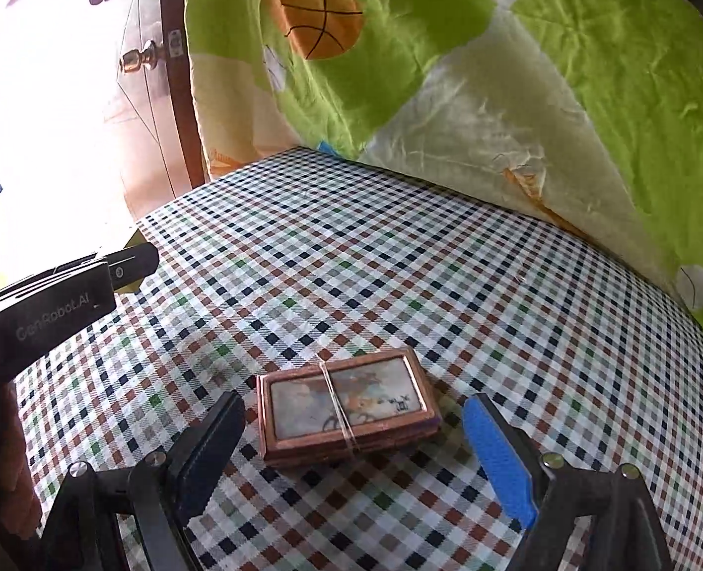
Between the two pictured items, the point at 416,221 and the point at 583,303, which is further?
the point at 416,221

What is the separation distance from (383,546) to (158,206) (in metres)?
0.85

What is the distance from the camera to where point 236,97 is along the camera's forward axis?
0.37 m

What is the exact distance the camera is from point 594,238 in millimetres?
223

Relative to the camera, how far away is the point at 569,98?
0.16m

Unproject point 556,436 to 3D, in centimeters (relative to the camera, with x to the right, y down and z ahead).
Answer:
(10.2, 7.2, 11.2)

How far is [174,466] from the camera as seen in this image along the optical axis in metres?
0.06

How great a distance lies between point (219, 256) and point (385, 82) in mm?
219

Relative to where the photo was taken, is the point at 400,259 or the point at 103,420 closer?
the point at 103,420

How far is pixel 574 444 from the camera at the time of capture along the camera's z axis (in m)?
0.11

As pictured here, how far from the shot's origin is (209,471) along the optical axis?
0.231ft

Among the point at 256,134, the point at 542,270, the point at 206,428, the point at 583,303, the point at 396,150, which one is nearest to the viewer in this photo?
the point at 206,428

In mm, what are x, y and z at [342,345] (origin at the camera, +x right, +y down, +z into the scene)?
(-5, 31, 157)

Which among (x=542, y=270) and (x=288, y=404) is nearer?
(x=288, y=404)

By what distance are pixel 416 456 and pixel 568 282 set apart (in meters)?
0.18

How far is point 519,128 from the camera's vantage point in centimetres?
20.8

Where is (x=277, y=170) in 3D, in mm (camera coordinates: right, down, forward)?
(-86, -136, 334)

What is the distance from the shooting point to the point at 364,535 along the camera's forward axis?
0.09 meters

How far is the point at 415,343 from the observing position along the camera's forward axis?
0.515 ft

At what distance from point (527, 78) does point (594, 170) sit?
9.5 centimetres

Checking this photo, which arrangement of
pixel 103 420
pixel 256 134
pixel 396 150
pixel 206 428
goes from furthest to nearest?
pixel 256 134 → pixel 396 150 → pixel 103 420 → pixel 206 428

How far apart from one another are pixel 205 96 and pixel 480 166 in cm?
38.8

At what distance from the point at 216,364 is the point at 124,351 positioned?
70mm
